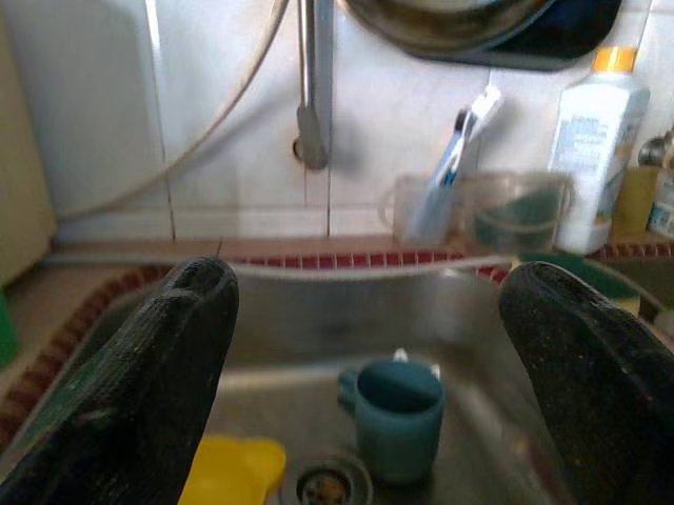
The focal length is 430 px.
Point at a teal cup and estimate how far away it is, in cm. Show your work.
Position in the image: (394, 399)
Endpoints: (391, 361), (391, 483)
Apparent size = 483 - 361 = 122 px
True size ≈ 10.8 cm
Depth = focal length · true size / apparent size = 430 · 10.8 / 122 = 38.1 cm
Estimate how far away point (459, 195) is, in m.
0.483
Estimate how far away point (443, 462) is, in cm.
41.0
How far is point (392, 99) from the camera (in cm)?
49.7
